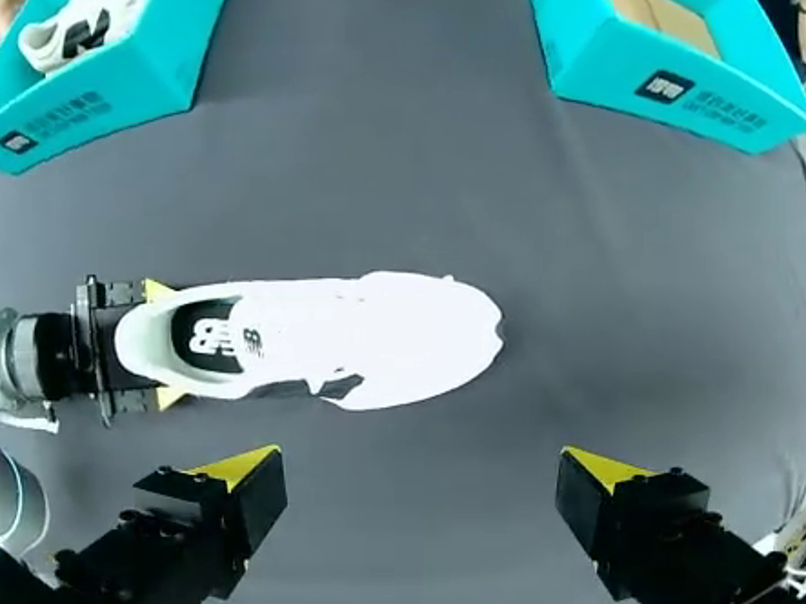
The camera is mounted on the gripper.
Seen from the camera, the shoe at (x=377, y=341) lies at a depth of 10.1 in.
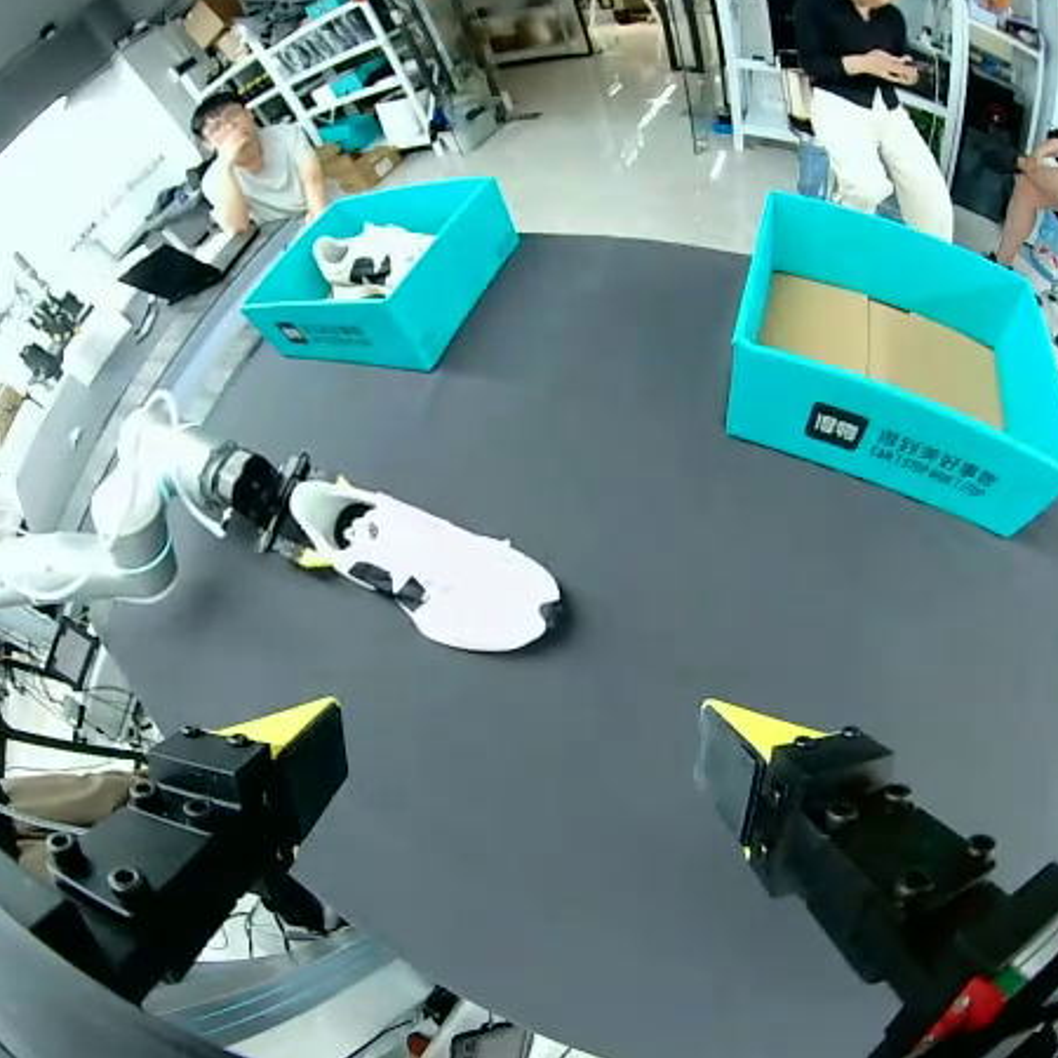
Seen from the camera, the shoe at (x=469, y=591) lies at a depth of 17.4 in.
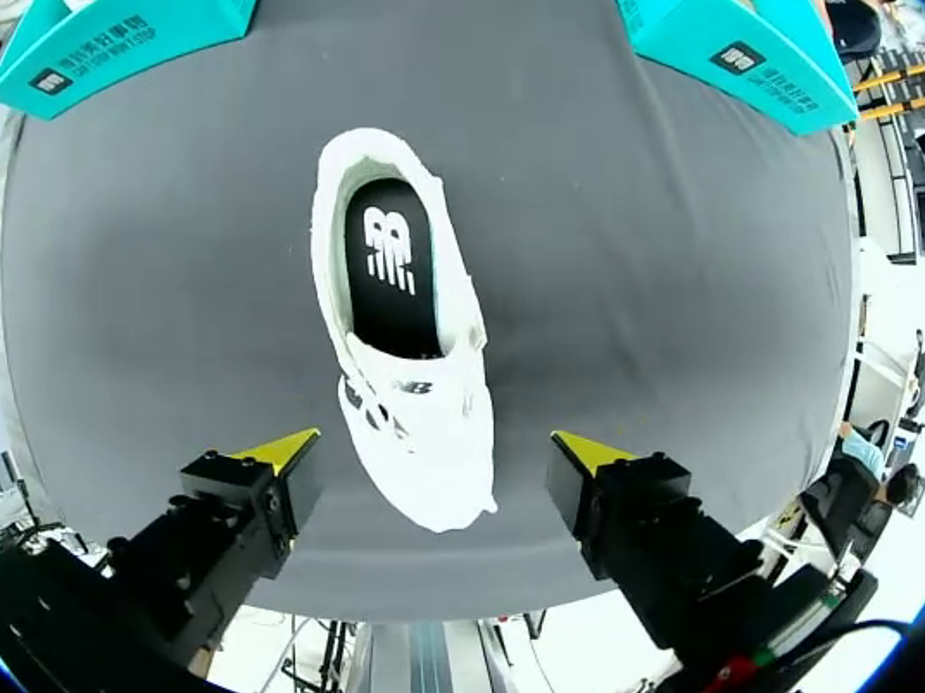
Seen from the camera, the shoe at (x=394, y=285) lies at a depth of 9.4 in.
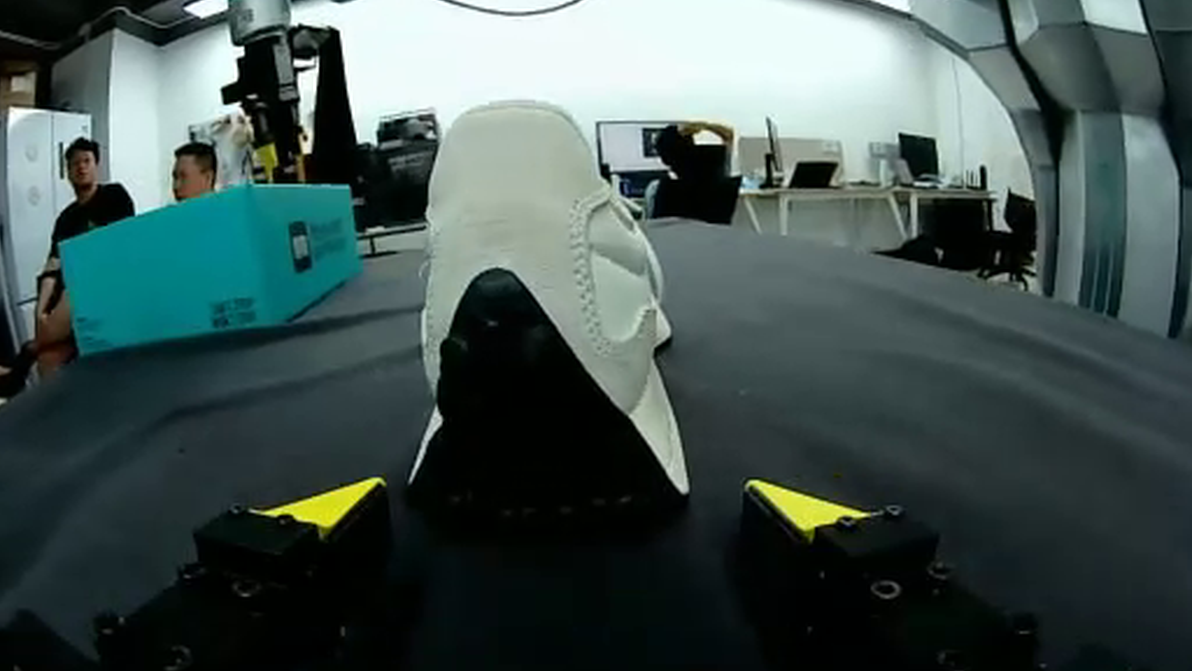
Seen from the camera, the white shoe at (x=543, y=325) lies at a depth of 4.5 in.
